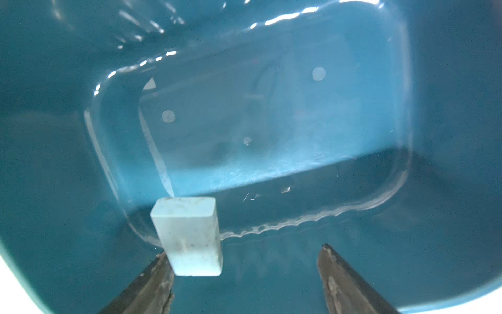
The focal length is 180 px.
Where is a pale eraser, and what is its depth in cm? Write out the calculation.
Location: (187, 236)
Edges: (160, 240), (219, 233)
Apparent size = √((219 - 160)² + (240 - 233)²) = 59 px
True size ≈ 2.7 cm
Depth = focal length · true size / apparent size = 180 · 2.7 / 59 = 8.2 cm
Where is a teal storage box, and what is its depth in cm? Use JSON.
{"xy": [448, 135], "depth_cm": 10.2}
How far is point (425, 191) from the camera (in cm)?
12.0
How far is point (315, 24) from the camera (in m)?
0.108
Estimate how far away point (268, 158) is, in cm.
13.0
